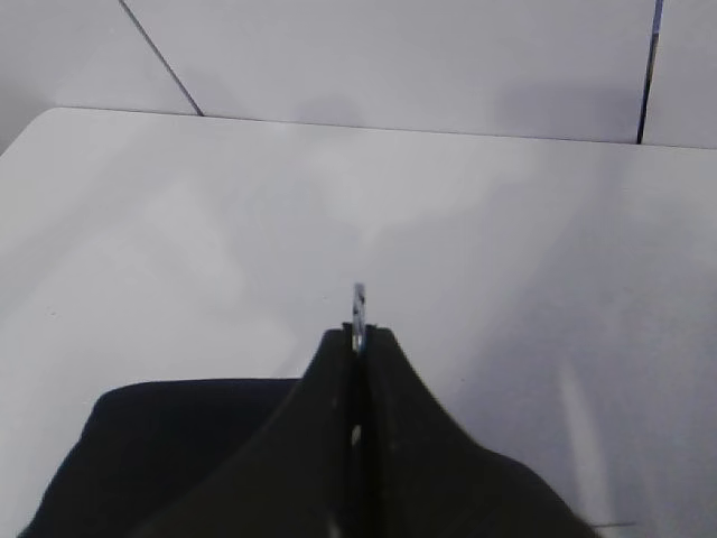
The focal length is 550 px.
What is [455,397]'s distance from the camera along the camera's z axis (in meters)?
0.322

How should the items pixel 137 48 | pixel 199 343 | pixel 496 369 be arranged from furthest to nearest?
pixel 137 48, pixel 199 343, pixel 496 369

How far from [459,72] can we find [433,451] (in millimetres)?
370

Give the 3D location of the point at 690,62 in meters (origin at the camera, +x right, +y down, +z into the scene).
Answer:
(0.198, -0.112, 0.333)

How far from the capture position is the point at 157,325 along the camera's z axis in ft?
1.404

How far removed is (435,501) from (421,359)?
28.6 cm

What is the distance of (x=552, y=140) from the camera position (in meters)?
0.420

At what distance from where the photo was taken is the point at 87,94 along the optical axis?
0.622 m

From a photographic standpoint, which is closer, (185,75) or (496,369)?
(496,369)

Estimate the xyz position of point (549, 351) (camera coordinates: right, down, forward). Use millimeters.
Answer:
(110, 60, 322)

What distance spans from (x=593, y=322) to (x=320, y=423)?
0.283m

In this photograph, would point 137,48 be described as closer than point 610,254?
No

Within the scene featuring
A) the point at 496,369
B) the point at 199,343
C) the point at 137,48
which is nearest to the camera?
the point at 496,369

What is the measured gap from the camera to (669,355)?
11.80 inches

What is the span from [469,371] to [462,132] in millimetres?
211

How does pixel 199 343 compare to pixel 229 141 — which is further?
pixel 229 141

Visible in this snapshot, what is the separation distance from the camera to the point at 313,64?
0.452m

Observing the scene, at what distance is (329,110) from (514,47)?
179 mm

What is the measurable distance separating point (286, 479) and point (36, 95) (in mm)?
741

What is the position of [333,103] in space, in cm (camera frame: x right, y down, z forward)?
(-2.4, -12.7, 48.2)

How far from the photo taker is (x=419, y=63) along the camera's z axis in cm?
41.0

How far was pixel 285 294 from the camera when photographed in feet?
1.338

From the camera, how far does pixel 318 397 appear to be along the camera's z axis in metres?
0.088
